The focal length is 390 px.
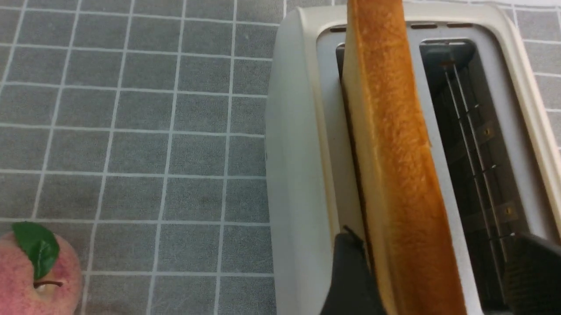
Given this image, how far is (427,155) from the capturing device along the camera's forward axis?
4.53 inches

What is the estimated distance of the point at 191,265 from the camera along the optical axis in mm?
293

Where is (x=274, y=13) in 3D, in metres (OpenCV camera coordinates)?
(-0.008, -0.142, 0.377)

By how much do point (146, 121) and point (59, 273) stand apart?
13.1 centimetres

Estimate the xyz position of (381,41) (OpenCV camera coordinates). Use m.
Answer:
(0.031, -0.038, 0.124)

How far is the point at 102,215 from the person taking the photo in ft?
0.980

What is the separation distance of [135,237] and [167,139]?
0.266 feet

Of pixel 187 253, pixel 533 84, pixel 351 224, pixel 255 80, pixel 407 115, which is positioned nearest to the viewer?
pixel 407 115

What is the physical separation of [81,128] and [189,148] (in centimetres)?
8.7

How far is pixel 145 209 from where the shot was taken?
0.988 ft

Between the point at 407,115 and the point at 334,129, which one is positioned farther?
the point at 334,129

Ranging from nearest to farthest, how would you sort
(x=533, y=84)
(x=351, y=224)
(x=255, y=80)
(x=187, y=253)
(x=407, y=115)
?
(x=407, y=115) → (x=351, y=224) → (x=533, y=84) → (x=187, y=253) → (x=255, y=80)

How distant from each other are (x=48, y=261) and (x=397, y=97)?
23.5cm

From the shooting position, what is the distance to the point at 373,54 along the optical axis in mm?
122

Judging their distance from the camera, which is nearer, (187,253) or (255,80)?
(187,253)

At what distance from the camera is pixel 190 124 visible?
32.9 centimetres

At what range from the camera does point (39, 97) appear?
12.74 inches

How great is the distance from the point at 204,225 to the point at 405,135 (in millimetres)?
218

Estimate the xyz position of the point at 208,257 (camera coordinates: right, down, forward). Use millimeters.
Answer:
(-56, 71, 296)

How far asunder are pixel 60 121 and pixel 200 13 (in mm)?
154

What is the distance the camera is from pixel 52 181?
30.4cm

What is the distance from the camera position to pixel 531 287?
0.340ft

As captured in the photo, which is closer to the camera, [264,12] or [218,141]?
[218,141]
